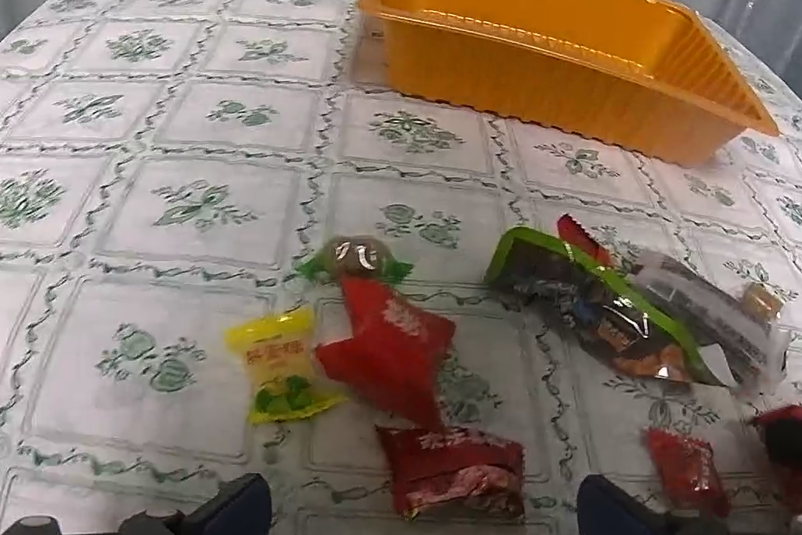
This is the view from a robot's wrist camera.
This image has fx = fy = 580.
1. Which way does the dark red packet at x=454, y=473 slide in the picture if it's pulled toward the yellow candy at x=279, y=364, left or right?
left
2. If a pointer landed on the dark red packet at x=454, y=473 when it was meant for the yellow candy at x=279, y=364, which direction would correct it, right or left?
left
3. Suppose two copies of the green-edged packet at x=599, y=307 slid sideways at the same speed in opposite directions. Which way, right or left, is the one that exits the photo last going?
left
